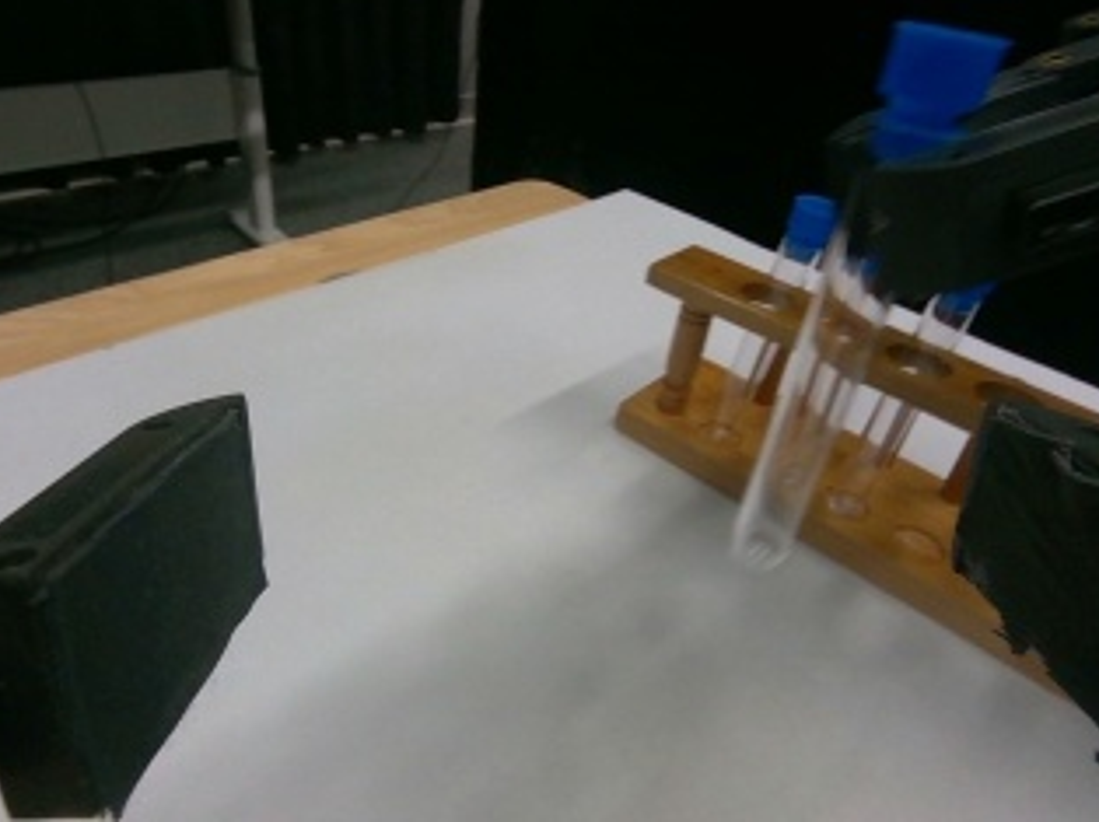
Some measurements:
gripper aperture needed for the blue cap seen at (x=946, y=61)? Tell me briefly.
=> Approximately 0.014 m.
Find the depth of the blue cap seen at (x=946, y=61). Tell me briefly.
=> That's 0.114 m.
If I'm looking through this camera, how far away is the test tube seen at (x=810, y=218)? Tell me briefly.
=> I'd estimate 0.268 m.
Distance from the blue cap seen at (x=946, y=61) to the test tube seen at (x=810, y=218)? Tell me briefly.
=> Straight line: 0.158 m.
